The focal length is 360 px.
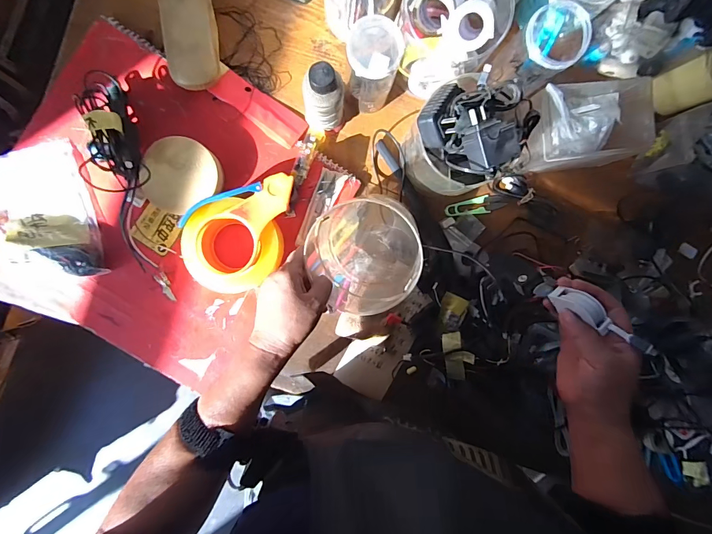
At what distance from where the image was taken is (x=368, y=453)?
269mm

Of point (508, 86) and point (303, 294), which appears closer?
point (303, 294)

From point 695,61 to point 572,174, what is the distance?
0.180 meters

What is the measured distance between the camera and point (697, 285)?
54.4cm

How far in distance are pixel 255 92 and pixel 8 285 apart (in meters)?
0.429

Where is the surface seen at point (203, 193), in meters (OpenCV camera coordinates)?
(-0.198, -0.096, 0.467)

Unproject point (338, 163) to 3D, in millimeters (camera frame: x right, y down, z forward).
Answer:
(-25, -149, 518)

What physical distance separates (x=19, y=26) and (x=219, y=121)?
1.158m

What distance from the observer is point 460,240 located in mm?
512

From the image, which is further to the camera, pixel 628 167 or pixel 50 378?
pixel 50 378

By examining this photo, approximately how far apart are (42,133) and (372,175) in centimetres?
44.3

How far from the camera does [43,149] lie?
18.52 inches

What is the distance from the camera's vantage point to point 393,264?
522mm

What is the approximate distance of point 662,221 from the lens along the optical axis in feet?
1.739

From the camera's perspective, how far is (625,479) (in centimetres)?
31.0

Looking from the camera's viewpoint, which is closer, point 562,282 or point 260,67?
point 562,282

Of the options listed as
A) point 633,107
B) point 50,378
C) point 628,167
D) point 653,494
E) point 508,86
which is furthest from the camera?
point 50,378

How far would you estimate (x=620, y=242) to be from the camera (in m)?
0.529

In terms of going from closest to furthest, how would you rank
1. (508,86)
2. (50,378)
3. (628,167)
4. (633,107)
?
(508,86) → (633,107) → (628,167) → (50,378)

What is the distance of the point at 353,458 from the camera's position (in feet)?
0.863

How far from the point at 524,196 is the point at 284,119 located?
1.179ft

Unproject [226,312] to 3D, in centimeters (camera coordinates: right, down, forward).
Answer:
(-18.2, 6.5, 50.7)

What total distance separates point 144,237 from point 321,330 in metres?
0.271
